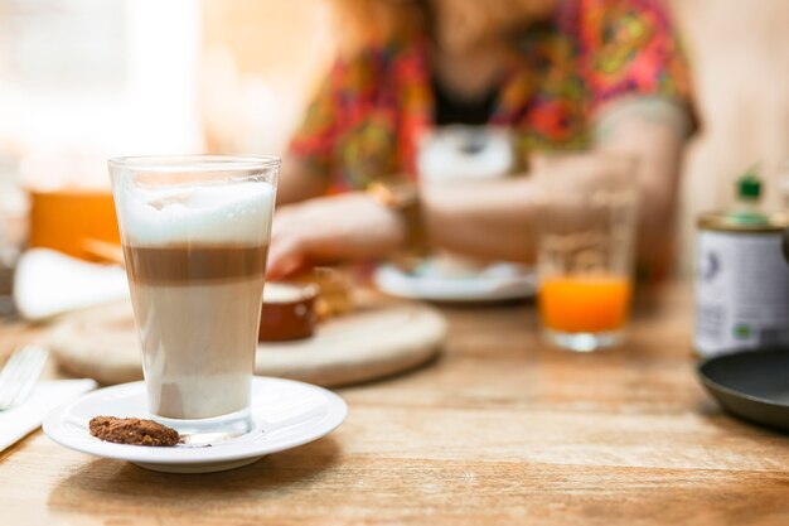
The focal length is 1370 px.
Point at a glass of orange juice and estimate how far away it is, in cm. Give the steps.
Pixel: (586, 247)
Edges: (581, 351), (589, 154)
Apparent span = sqrt((589 - 581)^2 + (351 - 154)^2) = 197 px
Physical span ≈ 14.1 cm
Distance = focal length * physical span / apparent span = 1370 * 14.1 / 197 = 98.1 cm
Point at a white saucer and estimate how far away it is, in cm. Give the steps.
Pixel: (267, 434)
Edges: (46, 432), (343, 419)
Apparent span = sqrt((343 - 46)^2 + (432 - 419)^2) = 297 px
Physical span ≈ 15.0 cm
Distance = focal length * physical span / apparent span = 1370 * 15.0 / 297 = 69.2 cm
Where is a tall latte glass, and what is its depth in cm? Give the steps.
Pixel: (195, 281)
Edges: (190, 158), (203, 438)
Apparent span = sqrt((203 - 190)^2 + (438 - 158)^2) = 280 px
Physical span ≈ 13.9 cm
Distance = focal length * physical span / apparent span = 1370 * 13.9 / 280 = 68.0 cm
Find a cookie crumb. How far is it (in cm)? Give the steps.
Pixel: (132, 432)
Edges: (90, 425), (179, 437)
Apparent span = sqrt((179 - 90)^2 + (437 - 425)^2) = 90 px
Physical span ≈ 4.4 cm
Distance = focal length * physical span / apparent span = 1370 * 4.4 / 90 = 67.0 cm
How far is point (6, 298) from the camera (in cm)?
107.7
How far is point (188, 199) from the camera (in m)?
0.67
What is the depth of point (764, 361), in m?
0.81
